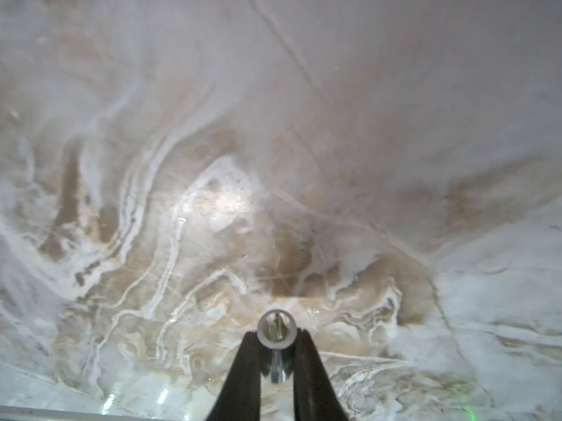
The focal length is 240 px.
Checking: how far is the socket seen at 264,333 from my camera right now (centimetres)? Number only.

8.9

Between point 191,57 and point 103,215, which is at greater depth?

point 103,215

i need the depth for point 98,363
(Unit: centimetres) Number only.

16.0

Distance of point 557,120 from camera < 16cm?

Yes

whats closer to the camera point 129,185 or point 95,327

point 129,185

what depth is point 431,348 at
(Unit: centimetres) Number only.

11.9

How far from point 431,348 is the socket seen at 264,333 (centimetres)? Number only.

8.9

